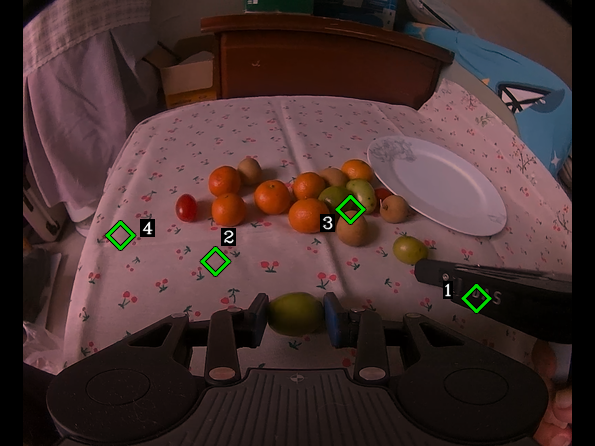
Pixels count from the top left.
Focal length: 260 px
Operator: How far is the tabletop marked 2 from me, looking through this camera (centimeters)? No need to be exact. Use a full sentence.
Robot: By my estimate, the tabletop marked 2 is 20 centimetres from the camera.
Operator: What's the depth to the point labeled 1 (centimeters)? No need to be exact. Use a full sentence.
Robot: The point labeled 1 is at a depth of 10 centimetres.
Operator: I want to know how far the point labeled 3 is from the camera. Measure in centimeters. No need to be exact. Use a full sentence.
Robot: The z-distance from the camera to the point labeled 3 is 23 centimetres.
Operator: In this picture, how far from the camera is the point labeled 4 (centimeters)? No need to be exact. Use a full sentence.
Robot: The camera is separated from the point labeled 4 by 20 centimetres.
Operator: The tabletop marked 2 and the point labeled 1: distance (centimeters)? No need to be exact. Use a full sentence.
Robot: The real-world distance between the tabletop marked 2 and the point labeled 1 is approximately 18 centimetres.
